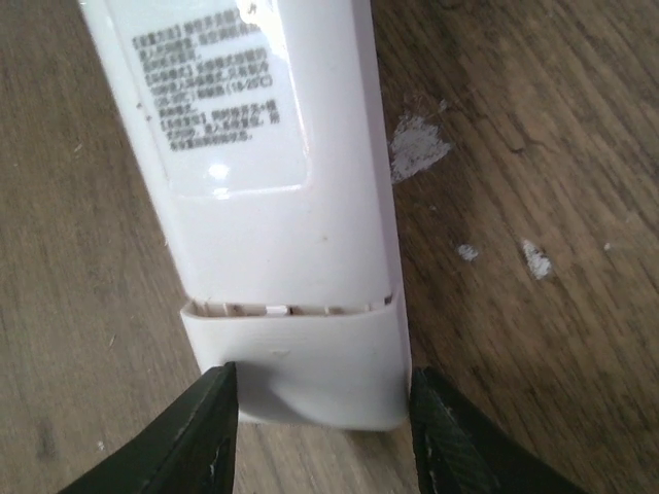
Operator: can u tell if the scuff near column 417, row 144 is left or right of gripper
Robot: Right
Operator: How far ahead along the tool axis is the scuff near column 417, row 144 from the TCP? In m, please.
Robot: 0.042 m
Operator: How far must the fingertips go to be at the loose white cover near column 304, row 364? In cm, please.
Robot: 1.2 cm
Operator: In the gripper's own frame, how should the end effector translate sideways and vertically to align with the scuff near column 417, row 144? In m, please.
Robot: Right by 0.023 m; up by 0.050 m
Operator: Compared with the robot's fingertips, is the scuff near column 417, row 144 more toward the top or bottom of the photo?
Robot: Top
